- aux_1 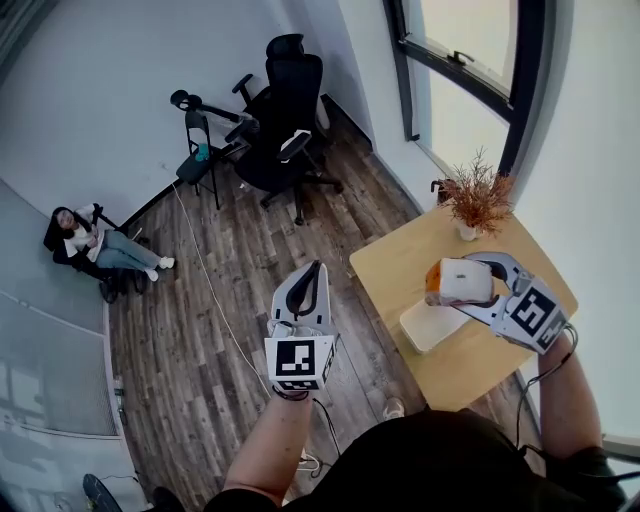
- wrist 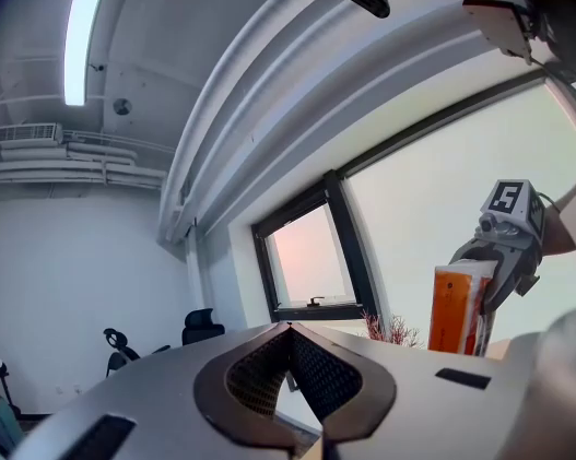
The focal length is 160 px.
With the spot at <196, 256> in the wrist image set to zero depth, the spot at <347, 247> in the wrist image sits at -0.75m.
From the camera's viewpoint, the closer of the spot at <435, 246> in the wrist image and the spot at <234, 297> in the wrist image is the spot at <435, 246> in the wrist image.
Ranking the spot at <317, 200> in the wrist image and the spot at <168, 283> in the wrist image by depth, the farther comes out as the spot at <168, 283> in the wrist image.
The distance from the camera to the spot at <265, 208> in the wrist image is 1.36m.
